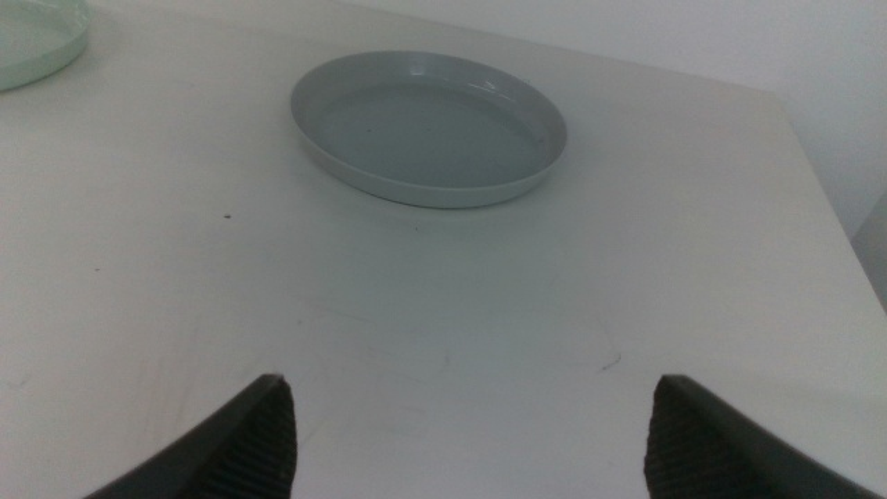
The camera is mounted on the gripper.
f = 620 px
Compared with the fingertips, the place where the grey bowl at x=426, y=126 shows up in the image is higher.
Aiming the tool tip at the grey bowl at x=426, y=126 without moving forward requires 19 mm to the left and 4 mm up.
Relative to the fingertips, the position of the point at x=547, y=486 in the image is lower.
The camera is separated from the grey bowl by 438 mm.
